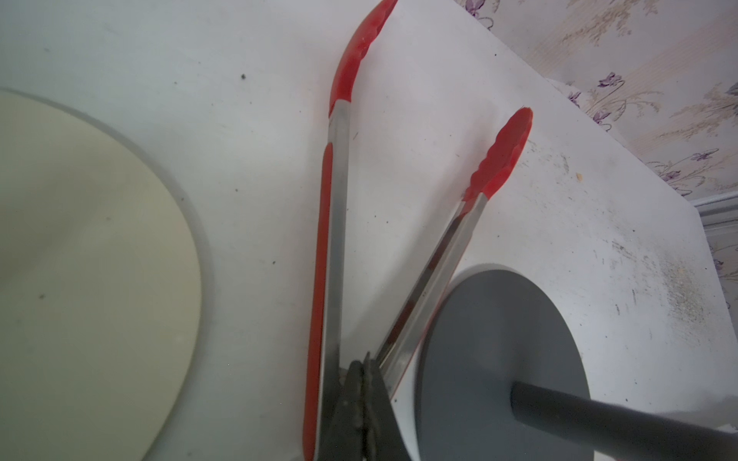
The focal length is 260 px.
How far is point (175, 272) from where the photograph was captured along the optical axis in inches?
3.79

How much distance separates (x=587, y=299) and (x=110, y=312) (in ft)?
0.968

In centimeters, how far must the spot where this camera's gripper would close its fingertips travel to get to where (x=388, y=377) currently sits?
2.4

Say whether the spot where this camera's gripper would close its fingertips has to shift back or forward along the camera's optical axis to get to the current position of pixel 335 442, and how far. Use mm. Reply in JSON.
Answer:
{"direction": "back", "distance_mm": 35}

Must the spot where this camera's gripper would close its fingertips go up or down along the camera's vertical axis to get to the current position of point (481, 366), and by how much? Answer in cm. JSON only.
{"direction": "down", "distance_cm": 2.0}

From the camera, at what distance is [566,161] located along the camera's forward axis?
253 mm

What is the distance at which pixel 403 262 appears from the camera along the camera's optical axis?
0.141 m

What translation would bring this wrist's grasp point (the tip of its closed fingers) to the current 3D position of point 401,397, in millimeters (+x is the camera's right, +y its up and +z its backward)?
(17, -24, -26)

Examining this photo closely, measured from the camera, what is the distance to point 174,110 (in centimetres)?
11.0

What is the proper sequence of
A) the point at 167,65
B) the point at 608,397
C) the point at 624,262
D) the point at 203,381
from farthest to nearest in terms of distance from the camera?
1. the point at 624,262
2. the point at 608,397
3. the point at 167,65
4. the point at 203,381

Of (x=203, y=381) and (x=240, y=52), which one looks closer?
(x=203, y=381)

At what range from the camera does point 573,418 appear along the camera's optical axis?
0.383 ft

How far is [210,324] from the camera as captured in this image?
9.7 cm

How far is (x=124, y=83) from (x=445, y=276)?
0.543 ft

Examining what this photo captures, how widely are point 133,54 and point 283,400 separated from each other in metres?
0.147

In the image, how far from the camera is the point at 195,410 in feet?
0.293

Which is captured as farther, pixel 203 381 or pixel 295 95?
pixel 295 95

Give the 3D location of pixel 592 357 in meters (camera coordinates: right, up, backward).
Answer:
(0.171, -0.092, -0.193)

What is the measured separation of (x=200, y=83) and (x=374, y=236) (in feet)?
0.345

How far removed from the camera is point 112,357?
0.274ft

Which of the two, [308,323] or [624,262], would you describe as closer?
[308,323]

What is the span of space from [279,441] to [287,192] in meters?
0.094

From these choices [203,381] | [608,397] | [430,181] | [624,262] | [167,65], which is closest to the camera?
[203,381]

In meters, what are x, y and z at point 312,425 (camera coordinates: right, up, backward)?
(-0.020, -0.071, -0.099)

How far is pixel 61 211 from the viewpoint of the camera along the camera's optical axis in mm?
87

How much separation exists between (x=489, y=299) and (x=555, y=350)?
6.3cm

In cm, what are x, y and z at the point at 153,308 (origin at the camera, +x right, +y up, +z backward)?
(-7.4, -2.7, -9.1)
